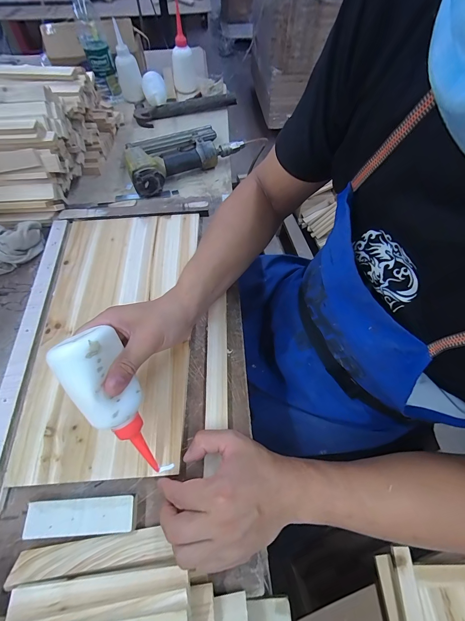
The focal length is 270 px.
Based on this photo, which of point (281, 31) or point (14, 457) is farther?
point (281, 31)

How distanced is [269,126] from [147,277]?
1.897m

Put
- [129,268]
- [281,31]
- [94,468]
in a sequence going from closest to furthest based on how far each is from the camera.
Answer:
[94,468] → [129,268] → [281,31]

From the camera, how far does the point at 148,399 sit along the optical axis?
0.350 metres

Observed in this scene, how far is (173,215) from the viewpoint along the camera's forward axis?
1.703ft

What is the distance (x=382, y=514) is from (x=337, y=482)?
0.156 ft

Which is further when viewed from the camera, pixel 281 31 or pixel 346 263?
pixel 281 31

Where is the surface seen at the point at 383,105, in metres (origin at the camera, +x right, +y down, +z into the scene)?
(0.121, -0.164, 0.218)

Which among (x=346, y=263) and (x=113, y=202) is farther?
(x=113, y=202)

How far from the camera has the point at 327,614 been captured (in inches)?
17.86

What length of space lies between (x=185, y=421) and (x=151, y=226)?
34.8cm

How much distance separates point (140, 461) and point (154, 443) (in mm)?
23

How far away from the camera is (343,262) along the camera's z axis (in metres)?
0.282

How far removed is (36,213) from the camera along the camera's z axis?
19.80 inches

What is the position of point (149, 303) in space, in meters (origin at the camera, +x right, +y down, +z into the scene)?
(-0.095, -0.008, 0.311)

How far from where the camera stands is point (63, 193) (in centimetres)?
52.6

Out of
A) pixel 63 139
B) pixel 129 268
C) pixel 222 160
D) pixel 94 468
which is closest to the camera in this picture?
pixel 94 468

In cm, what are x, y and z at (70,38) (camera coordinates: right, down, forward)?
(-41.3, -69.3, 69.4)

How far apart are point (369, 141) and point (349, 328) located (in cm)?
18.8

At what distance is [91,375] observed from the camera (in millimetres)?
245

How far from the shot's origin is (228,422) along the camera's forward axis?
1.108 feet

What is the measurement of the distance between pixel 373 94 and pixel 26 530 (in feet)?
1.708

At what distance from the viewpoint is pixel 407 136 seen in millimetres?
211
